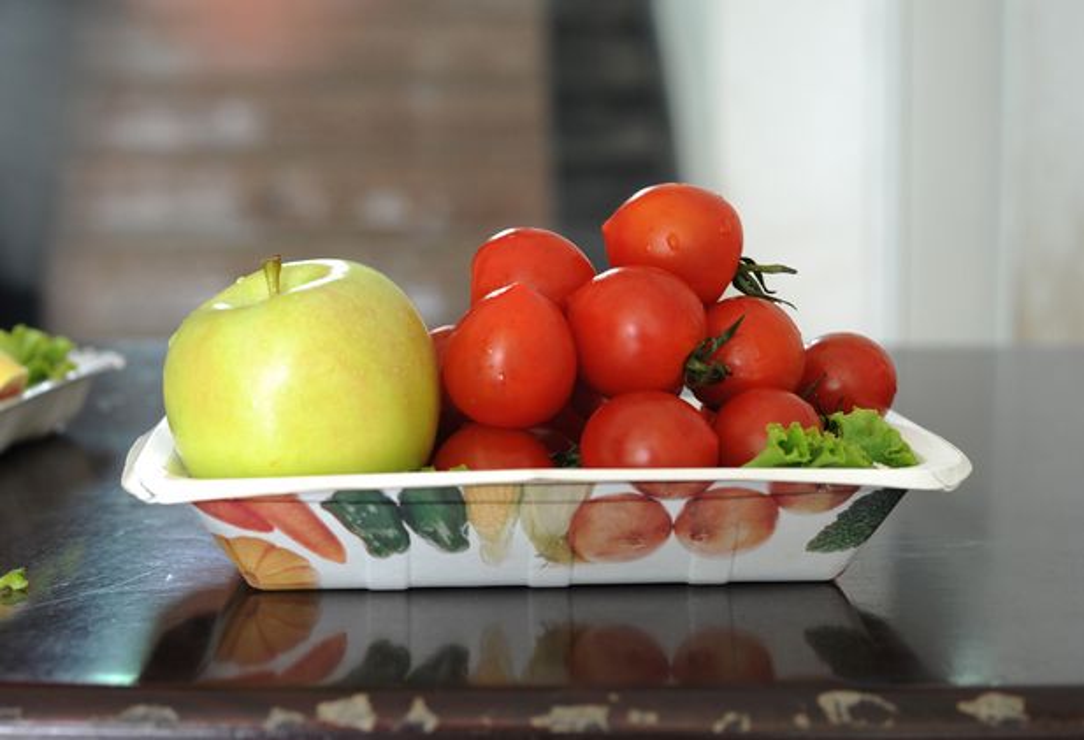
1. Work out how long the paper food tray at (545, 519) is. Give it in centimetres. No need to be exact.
Around 22 centimeters long.
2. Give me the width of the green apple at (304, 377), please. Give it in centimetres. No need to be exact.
Around 7 centimeters across.
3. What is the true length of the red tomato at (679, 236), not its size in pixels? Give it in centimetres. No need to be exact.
That's around 4 centimeters.
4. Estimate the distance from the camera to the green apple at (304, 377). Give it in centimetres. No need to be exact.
The camera is 60 centimeters from the green apple at (304, 377).
